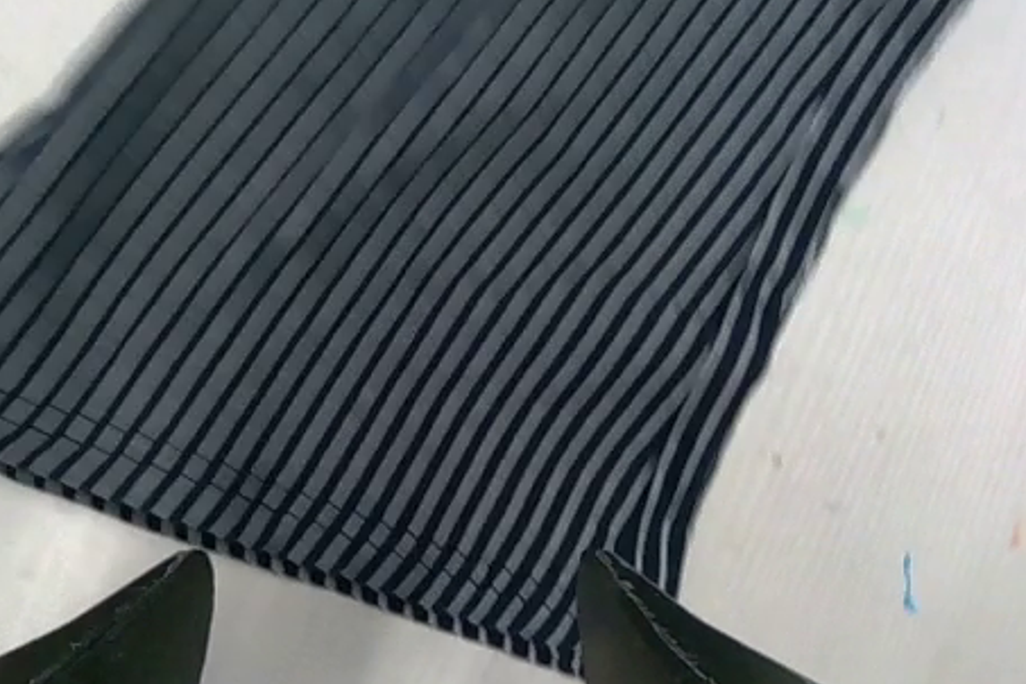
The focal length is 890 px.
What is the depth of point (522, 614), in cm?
22.4
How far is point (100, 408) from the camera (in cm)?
20.6
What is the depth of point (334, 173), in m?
0.214
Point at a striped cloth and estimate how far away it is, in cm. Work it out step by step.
Position in the image: (379, 284)
Edge pixels: (133, 16), (770, 342)
Size in the image = sqrt((770 - 133)^2 + (342 - 16)^2) = 716 px
Physical size: about 17.9 cm
Distance from the camera = focal length * physical size / size in the image = 890 * 17.9 / 716 = 22.2 cm
